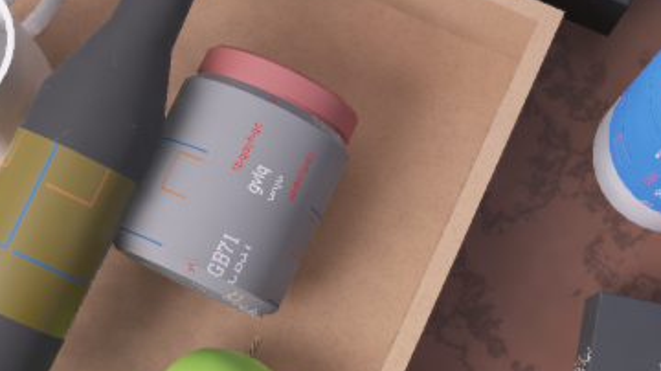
Depth of the bottle seen at 61,193 from the viewer?
576mm
The point at 270,116 vs the point at 44,44, which is nearer the lens?
The point at 270,116
Would the point at 322,46 be more than 280mm from the camera in this shot?
Yes
